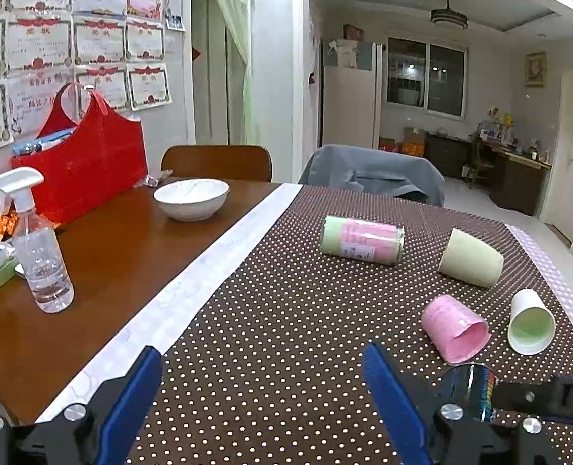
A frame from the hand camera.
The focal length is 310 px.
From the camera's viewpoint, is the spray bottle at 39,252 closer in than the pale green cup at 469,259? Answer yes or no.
Yes
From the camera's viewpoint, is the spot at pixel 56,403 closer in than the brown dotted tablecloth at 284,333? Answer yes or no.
Yes
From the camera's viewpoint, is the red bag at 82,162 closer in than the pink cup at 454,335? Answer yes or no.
No
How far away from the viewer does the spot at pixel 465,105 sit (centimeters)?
415.6 cm or so.
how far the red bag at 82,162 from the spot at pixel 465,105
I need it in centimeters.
Looks like 526.8 cm.
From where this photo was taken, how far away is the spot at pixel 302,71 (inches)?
Looks like 87.5 in.
